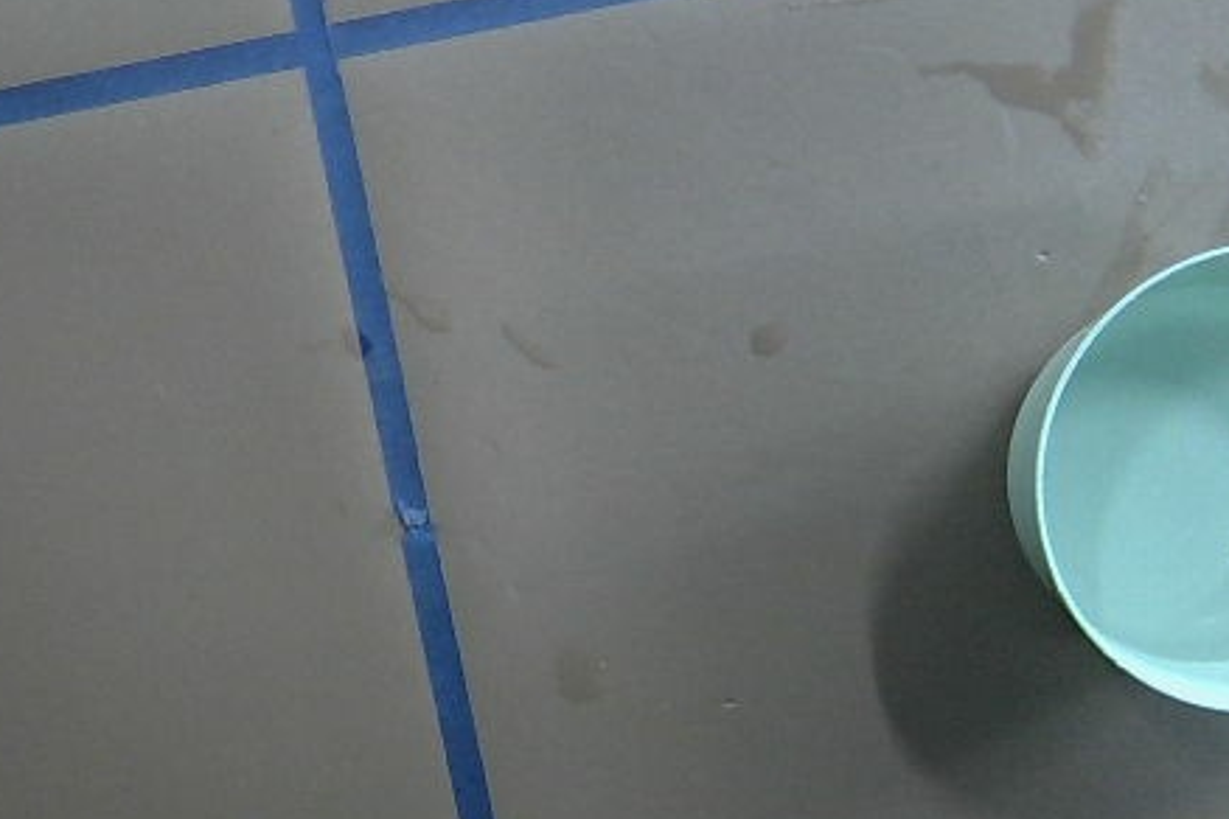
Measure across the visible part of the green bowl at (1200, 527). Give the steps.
Real size ~ 11.7 cm
Opposite edges: (1200, 253), (1200, 705)
Apparent size = 705 - 253 = 452 px
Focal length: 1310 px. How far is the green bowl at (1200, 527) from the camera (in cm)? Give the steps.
Distance from the camera = focal length * real size / apparent size = 1310 * 11.7 / 452 = 33.9 cm
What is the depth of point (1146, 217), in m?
0.365
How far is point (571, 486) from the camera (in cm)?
36.2
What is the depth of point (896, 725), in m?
0.368
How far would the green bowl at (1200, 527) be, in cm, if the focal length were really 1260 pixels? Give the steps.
Distance from the camera = focal length * real size / apparent size = 1260 * 11.7 / 452 = 32.6 cm
